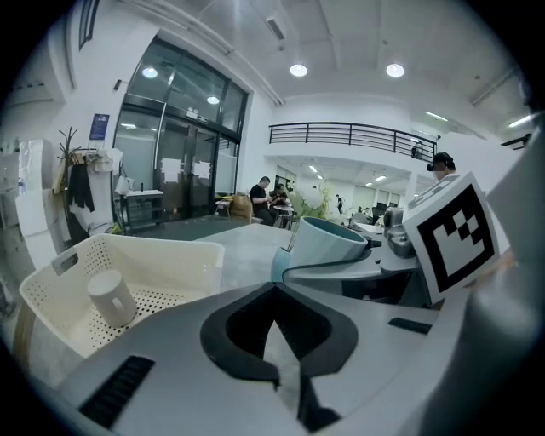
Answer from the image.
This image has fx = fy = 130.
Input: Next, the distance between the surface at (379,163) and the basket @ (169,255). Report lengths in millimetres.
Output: About 4927 millimetres, straight-line.
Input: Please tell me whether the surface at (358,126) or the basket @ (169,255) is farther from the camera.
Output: Farther: the surface at (358,126)
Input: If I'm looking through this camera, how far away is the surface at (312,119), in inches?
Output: That's 149.7 inches.
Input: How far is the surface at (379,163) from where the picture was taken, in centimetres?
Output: I'd estimate 312.9 centimetres.
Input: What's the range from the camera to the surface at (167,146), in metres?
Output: 2.143 metres from the camera.
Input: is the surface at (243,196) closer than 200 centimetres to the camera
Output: no
